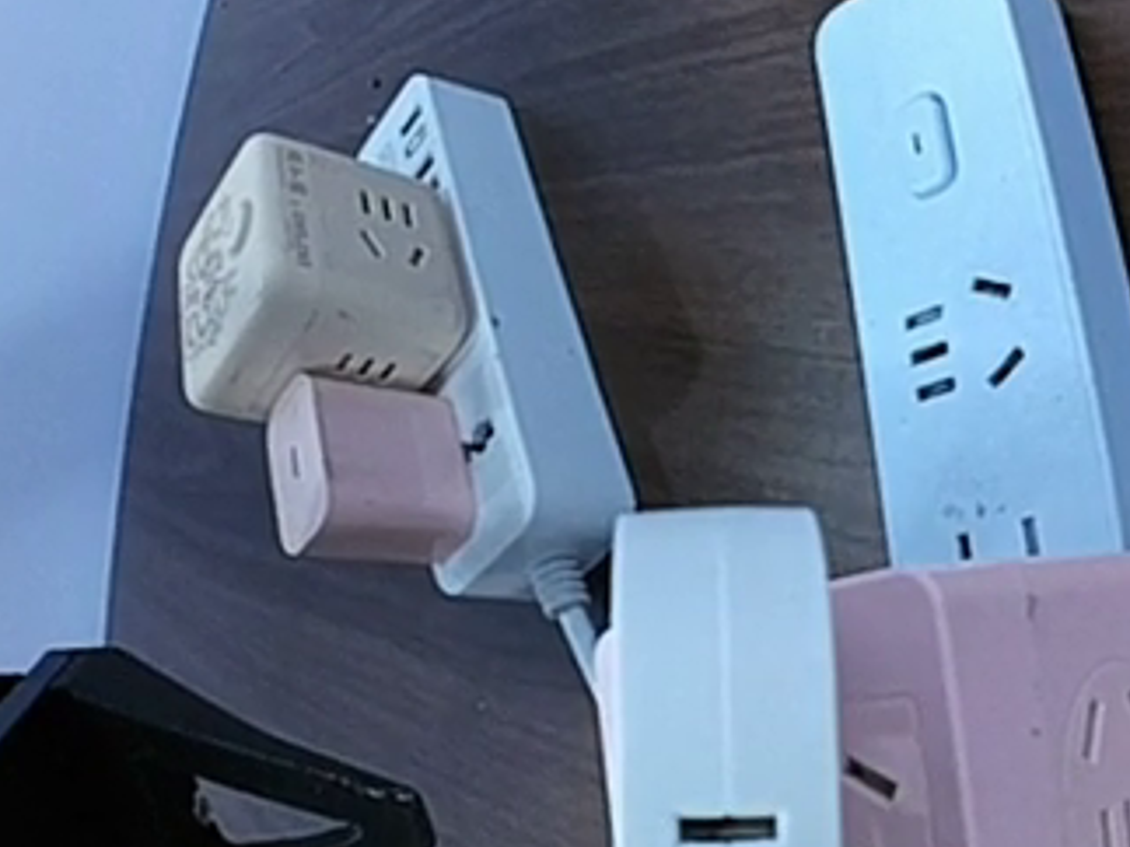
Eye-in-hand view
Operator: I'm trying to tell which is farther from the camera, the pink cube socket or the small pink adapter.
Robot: The small pink adapter
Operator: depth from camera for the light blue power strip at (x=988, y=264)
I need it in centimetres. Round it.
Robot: 19 cm
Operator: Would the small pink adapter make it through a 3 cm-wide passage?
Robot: No
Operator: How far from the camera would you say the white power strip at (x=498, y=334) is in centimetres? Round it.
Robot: 30 cm
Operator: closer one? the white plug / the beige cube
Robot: The white plug
